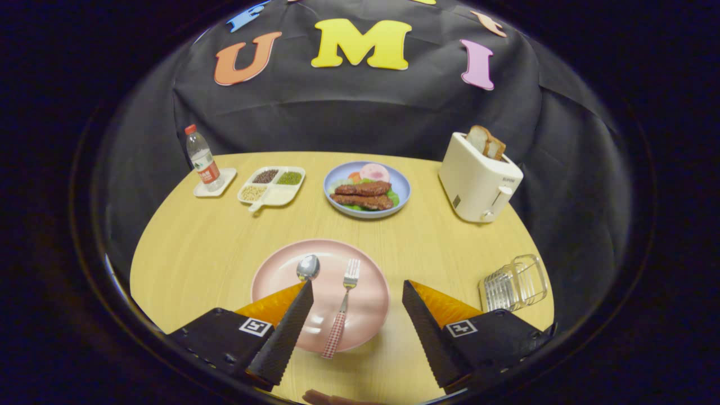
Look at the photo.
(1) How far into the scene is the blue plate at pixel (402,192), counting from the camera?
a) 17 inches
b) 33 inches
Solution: a
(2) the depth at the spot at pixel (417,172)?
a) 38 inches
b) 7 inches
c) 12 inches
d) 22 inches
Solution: d
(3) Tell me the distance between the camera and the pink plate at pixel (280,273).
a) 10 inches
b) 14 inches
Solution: a
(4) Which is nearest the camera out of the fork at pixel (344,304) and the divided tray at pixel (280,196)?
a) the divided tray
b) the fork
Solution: b
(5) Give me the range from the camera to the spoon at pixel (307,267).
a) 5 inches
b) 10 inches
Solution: b
